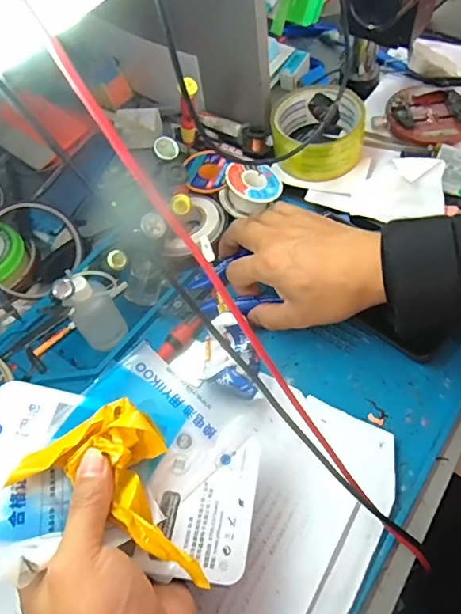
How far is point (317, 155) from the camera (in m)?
0.45
